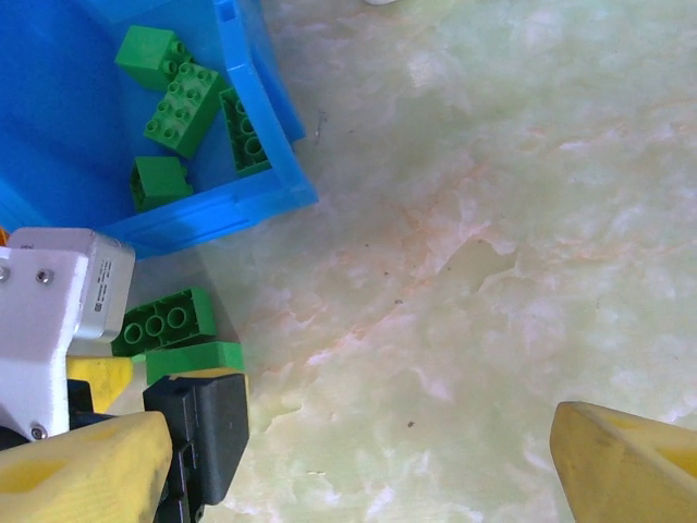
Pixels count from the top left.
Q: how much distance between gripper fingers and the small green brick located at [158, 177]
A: 25.2 cm
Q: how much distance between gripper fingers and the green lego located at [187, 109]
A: 27.8 cm
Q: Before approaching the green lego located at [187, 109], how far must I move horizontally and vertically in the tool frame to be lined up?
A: left 11.8 cm / up 4.5 cm
